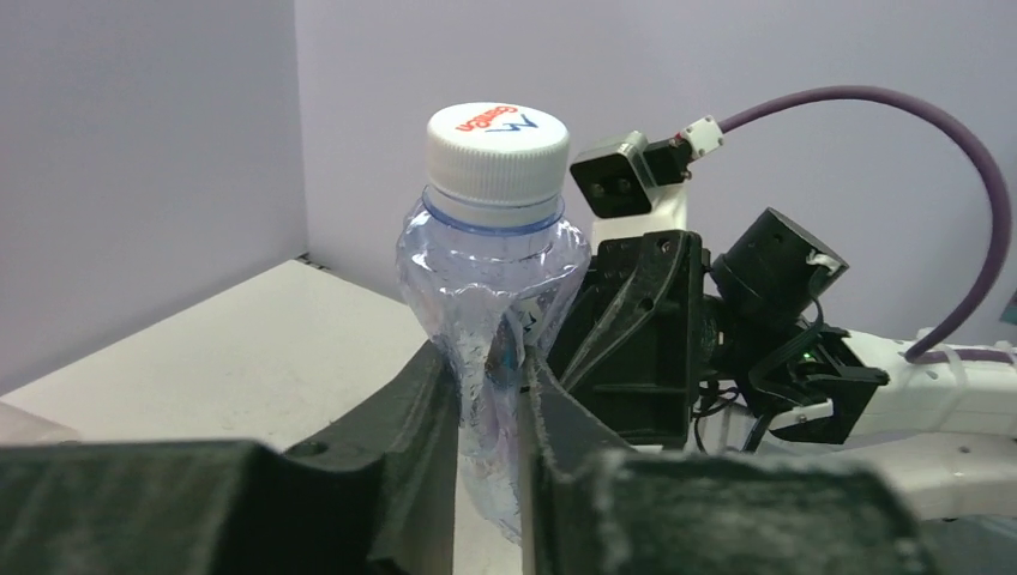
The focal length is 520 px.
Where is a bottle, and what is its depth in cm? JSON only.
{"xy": [492, 254], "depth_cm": 11.5}
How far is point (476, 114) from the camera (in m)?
0.117
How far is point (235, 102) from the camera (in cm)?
74.9
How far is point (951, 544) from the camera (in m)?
0.599
